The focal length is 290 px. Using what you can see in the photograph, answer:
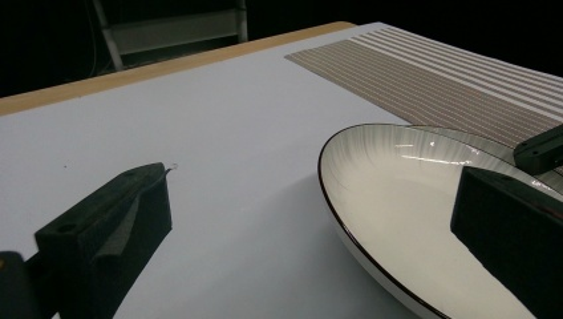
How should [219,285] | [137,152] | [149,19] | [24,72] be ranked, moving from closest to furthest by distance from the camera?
[219,285], [137,152], [24,72], [149,19]

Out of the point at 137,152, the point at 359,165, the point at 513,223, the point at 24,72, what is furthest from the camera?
the point at 24,72

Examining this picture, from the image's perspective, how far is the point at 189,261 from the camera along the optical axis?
7.81 inches

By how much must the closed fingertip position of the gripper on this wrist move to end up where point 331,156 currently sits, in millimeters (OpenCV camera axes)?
(27, -9, 98)

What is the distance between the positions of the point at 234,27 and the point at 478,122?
1.65 m

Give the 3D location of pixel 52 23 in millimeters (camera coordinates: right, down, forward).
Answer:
(-996, -593, 1247)

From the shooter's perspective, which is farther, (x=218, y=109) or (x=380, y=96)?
(x=380, y=96)

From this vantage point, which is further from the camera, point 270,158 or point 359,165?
point 270,158

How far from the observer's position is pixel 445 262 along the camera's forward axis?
0.20 meters

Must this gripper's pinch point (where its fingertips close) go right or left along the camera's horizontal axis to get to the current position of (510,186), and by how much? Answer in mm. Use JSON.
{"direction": "right", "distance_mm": 47}

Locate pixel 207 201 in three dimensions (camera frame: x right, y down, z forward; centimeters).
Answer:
(-6.0, 3.5, 24.0)

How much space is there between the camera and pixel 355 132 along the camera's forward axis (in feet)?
0.77

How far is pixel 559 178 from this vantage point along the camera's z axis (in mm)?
212

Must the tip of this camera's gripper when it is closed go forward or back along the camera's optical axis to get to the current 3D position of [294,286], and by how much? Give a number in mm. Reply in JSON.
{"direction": "forward", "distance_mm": 76}

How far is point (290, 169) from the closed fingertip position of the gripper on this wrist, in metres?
0.16

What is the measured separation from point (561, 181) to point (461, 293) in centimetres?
12.0

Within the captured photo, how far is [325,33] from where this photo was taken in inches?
21.98

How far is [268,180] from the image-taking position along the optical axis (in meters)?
0.26

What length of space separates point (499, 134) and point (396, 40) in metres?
0.30

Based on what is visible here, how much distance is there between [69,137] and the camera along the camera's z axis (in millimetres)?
298

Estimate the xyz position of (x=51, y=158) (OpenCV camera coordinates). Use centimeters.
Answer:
(-21.9, 0.0, 27.2)

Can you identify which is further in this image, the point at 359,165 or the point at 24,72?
the point at 24,72

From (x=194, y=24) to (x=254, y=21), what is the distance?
355mm

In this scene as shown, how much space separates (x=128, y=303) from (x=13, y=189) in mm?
160

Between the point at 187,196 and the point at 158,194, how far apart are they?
0.17m

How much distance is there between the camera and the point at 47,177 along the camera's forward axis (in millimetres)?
253

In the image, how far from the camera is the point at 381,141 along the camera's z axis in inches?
9.81
